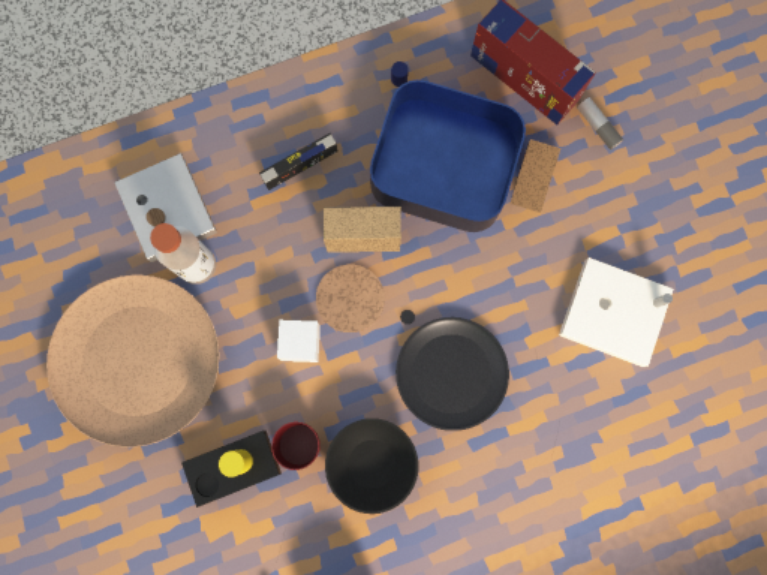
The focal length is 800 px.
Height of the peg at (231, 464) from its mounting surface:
0.06 m
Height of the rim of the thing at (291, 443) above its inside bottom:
0.04 m
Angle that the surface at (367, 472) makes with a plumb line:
90 deg
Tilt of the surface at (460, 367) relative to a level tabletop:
0 deg
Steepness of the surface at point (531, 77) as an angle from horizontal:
89 deg
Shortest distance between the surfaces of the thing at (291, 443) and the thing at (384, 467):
0.01 m
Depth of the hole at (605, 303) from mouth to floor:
0.01 m
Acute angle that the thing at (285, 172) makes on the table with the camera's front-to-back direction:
58 deg
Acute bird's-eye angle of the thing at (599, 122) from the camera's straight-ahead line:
37 deg
